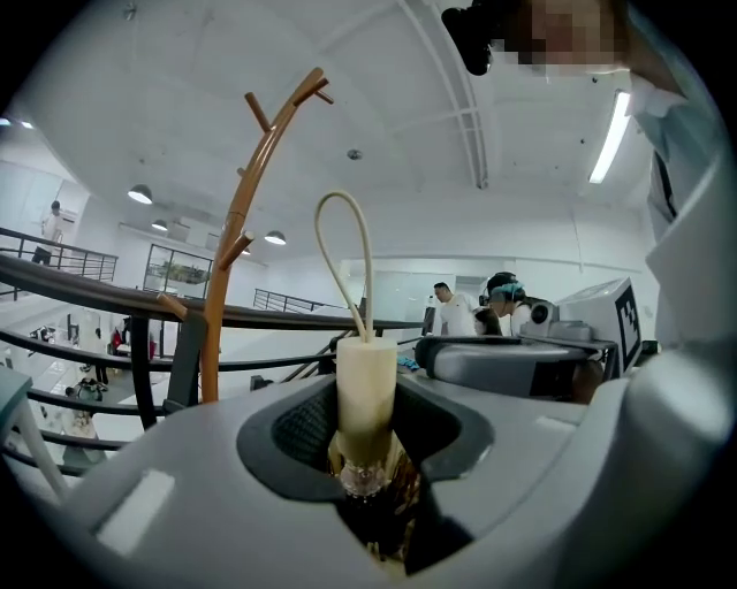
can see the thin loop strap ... yes
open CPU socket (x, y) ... not found
